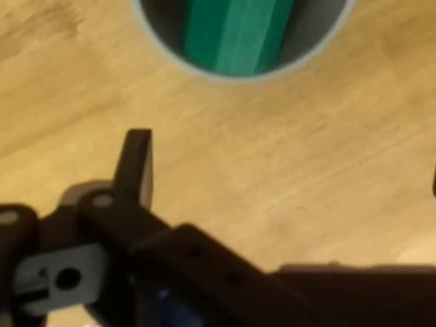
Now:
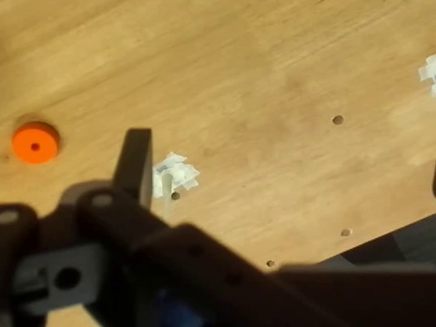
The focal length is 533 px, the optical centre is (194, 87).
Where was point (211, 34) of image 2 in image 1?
[168, 173]
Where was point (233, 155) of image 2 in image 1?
hidden
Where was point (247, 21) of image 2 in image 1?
[217, 157]
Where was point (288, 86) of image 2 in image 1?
[270, 231]
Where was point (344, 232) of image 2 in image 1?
out of view
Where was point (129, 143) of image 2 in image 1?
on the gripper
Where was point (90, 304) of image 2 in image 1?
on the gripper
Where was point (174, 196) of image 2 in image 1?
out of view
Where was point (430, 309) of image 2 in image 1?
on the gripper
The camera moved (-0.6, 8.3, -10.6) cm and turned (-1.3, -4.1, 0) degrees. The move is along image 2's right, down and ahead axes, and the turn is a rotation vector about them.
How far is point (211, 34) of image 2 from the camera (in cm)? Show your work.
Same point in image 1: (168, 173)
Lens distortion: small
Corrected for the turn = (168, 173) rotated by (1.3, 4.1, 0) degrees = (206, 161)
Disparity in y = 161 - 34 = 127 px
Pixels from centre = 161 - 87 = 74 px
Depth = (focal length × move down - pixels from centre × move ahead) / disparity = (533 × 8.3 - 74 × (-10.6)) / 127 = (4423.9 - (-784.4)) / 127 = 5208.3 / 127 = 41.0 cm
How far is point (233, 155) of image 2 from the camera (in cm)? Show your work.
Same point in image 1: hidden, so can't triangulate
Estimated depth ≈ 46.6 cm
